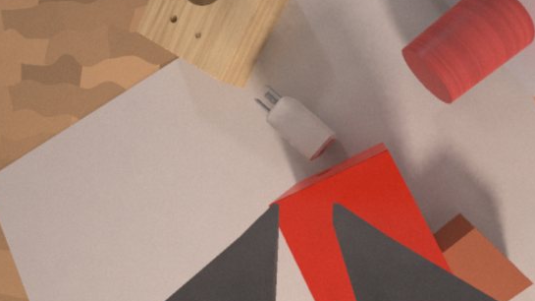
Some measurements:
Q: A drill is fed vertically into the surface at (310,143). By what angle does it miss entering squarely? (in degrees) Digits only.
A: 0
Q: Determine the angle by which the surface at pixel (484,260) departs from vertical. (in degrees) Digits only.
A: 90
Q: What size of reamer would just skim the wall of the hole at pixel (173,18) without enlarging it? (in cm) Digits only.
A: 0.6
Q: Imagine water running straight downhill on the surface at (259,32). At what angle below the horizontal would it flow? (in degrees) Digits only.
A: 90
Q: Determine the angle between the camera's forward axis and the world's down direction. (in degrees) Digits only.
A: 20
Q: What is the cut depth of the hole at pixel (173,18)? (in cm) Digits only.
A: 0.6
